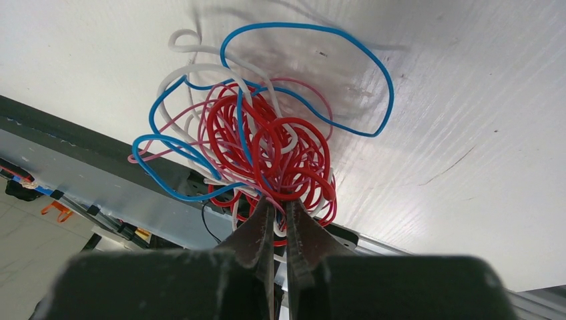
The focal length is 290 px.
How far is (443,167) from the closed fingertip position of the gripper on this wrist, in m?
0.095

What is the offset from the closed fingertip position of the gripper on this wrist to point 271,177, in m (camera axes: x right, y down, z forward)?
(-0.004, -0.011, -0.020)

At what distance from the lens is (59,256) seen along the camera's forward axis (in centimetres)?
235.8

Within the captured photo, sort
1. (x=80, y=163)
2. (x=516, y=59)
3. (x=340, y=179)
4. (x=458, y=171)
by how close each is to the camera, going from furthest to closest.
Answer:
(x=80, y=163) → (x=340, y=179) → (x=458, y=171) → (x=516, y=59)

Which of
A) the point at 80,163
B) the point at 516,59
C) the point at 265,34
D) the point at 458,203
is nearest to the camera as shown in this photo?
the point at 516,59

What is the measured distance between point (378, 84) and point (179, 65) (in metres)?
0.118

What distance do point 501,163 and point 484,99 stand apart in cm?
4.5

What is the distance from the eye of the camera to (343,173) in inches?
8.14

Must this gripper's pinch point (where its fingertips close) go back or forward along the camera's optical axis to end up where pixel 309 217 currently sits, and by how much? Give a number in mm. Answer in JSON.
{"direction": "back", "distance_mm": 46}

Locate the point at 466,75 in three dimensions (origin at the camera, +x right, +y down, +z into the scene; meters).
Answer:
(0.074, -0.036, 0.116)

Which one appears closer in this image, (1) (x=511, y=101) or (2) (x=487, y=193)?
(1) (x=511, y=101)

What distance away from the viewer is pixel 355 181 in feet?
0.687

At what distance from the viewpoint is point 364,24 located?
4.52 inches

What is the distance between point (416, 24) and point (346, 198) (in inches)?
5.96

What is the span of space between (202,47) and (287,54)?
0.044 m

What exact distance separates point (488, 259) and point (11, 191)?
3.306 m

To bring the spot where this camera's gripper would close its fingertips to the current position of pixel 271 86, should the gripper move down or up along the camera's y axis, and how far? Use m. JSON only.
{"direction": "up", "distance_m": 0.057}

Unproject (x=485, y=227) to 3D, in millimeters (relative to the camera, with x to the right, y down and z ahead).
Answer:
(138, 44, 195)

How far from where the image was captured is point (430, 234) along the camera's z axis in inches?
9.10

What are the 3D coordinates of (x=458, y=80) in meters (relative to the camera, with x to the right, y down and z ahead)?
(0.073, -0.034, 0.119)

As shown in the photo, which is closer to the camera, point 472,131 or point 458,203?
point 472,131

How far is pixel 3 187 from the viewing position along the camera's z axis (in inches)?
100.16

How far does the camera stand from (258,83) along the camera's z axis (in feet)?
0.528

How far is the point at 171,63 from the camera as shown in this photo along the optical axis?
178 millimetres

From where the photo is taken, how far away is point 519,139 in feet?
0.429
